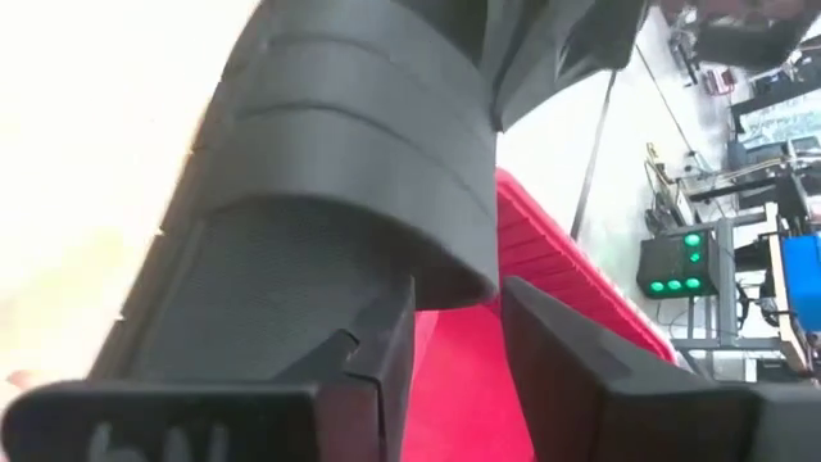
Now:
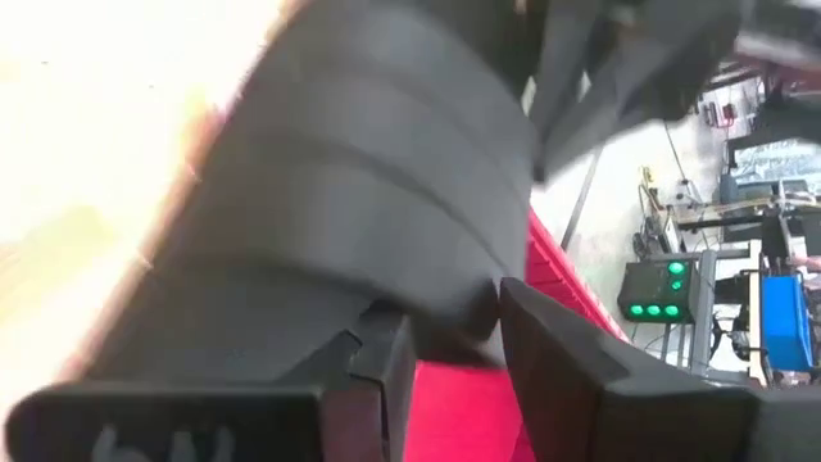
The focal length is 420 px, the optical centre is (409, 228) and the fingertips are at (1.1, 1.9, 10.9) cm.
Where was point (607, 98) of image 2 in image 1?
[547, 49]
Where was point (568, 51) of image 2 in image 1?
[510, 11]
